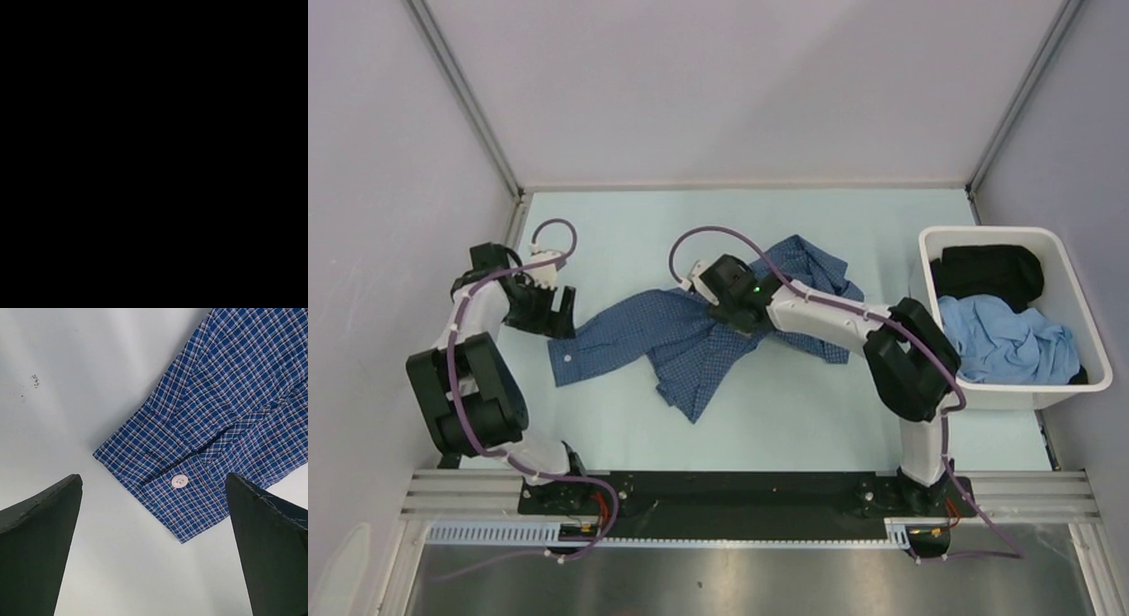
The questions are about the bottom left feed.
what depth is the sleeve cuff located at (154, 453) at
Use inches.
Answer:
8.0 in.
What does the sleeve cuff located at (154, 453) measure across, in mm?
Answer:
58 mm.
